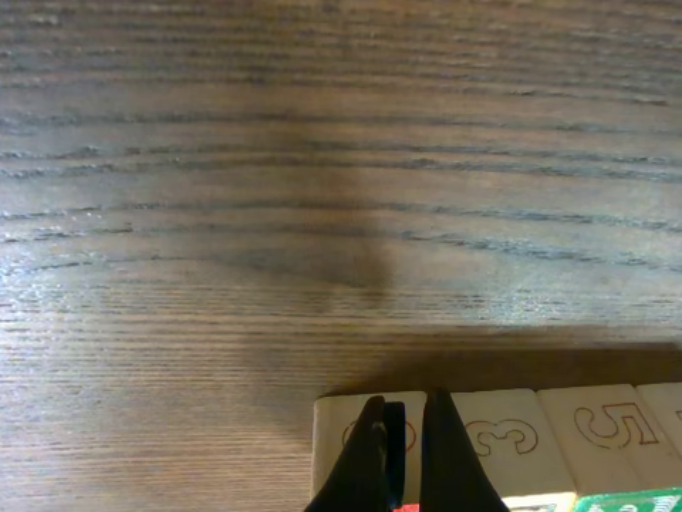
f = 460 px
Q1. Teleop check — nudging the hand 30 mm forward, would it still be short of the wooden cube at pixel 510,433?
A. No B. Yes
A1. A

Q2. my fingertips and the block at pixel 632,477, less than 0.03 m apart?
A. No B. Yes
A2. A

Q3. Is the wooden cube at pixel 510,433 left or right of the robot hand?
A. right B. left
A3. A

